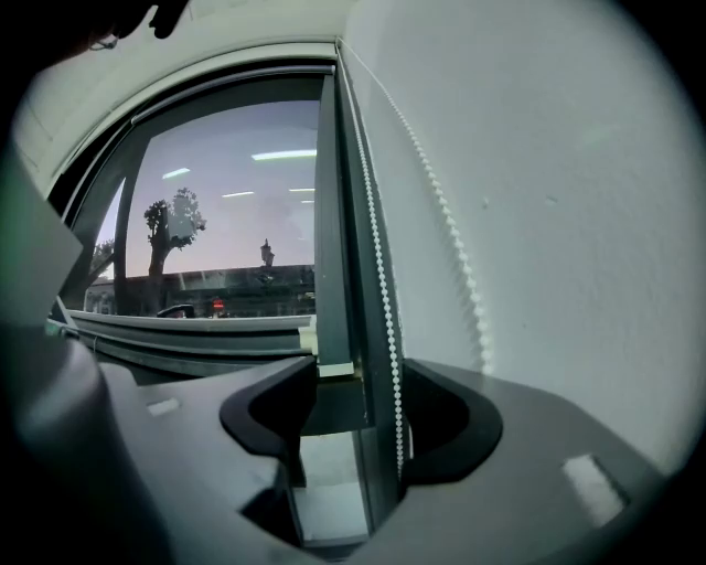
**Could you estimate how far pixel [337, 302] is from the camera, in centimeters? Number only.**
16.3

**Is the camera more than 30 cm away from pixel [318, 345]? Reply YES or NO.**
NO.

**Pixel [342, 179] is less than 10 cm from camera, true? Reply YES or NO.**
NO.

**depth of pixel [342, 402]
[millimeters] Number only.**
153

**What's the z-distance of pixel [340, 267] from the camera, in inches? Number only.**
6.8

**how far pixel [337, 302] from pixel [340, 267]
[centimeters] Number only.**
3.7

